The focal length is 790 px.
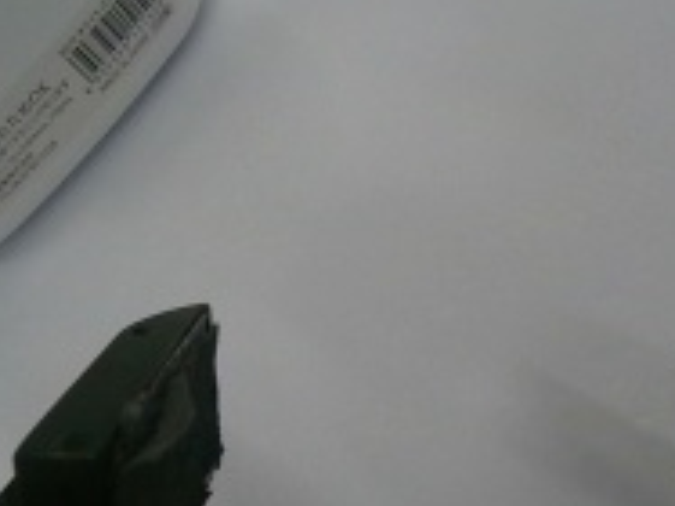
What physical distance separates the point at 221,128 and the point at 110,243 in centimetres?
3.7

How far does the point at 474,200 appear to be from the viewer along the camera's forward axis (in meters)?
0.16

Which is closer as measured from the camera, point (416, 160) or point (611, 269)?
point (611, 269)

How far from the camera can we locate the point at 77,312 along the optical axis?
0.18 metres

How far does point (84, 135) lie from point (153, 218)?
24mm

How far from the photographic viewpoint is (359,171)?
0.17m

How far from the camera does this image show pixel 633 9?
0.539 ft

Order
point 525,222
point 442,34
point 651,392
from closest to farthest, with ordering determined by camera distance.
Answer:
1. point 651,392
2. point 525,222
3. point 442,34

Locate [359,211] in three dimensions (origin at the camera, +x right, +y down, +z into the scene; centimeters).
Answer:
(0.5, -0.9, 16.8)

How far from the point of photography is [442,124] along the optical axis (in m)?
0.17

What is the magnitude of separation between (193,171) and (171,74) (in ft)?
0.10

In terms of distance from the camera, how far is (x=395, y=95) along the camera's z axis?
176mm

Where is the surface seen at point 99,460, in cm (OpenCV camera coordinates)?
(-2.0, 1.8, 6.7)

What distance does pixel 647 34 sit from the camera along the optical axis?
0.16m

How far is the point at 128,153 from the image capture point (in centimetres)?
19.4

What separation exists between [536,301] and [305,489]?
57mm

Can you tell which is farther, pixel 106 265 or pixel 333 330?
pixel 106 265

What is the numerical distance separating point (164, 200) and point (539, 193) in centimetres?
8.5

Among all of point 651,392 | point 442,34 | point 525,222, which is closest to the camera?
point 651,392

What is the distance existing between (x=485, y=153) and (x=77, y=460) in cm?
11.7

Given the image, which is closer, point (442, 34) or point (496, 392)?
point (496, 392)

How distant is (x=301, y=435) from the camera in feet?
0.50

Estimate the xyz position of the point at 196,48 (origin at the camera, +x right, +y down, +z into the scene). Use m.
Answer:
(-0.034, -0.050, 0.200)
